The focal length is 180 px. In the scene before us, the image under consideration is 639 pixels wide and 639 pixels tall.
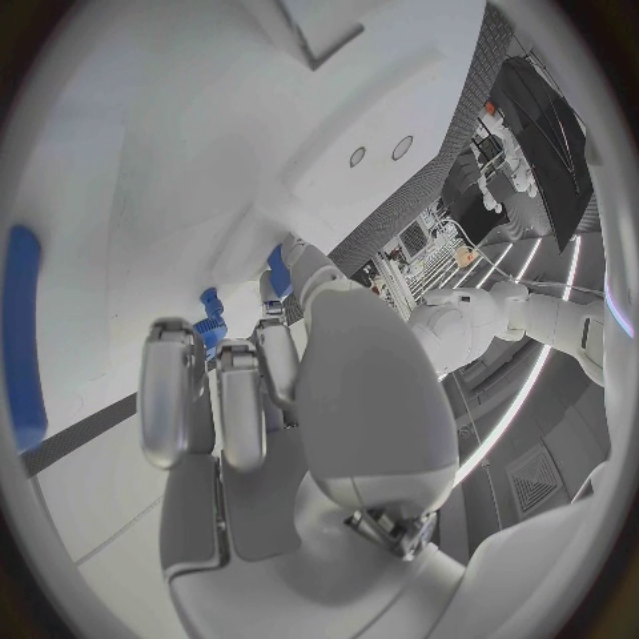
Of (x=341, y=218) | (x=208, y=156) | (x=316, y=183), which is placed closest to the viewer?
(x=208, y=156)

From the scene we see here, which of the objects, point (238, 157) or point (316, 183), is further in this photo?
point (316, 183)

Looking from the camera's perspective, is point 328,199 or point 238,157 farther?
point 328,199

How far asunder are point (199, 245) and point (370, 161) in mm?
131

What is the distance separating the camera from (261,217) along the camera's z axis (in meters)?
0.105

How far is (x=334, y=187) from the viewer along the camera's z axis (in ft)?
0.407

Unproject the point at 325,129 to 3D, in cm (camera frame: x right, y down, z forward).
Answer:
(0.6, -7.8, 7.3)

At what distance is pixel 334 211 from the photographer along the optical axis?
0.157m

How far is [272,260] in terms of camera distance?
0.143 meters

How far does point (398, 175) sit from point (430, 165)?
6.40 inches

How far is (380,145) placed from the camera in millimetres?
104

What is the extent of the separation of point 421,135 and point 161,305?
0.238 meters

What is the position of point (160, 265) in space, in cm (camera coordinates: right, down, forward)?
(-8.3, -2.3, 7.4)

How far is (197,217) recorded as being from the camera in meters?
0.072

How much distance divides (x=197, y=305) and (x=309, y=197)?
0.374ft

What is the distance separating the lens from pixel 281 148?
0.231ft

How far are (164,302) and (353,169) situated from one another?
155 mm

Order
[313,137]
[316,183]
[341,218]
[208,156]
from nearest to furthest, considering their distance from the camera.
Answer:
[208,156], [313,137], [316,183], [341,218]

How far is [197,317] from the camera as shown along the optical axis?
0.490ft

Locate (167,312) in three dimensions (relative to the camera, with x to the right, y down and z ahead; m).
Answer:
(-0.109, -0.004, 0.107)

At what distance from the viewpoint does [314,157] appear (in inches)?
3.43

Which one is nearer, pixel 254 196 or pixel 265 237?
pixel 254 196
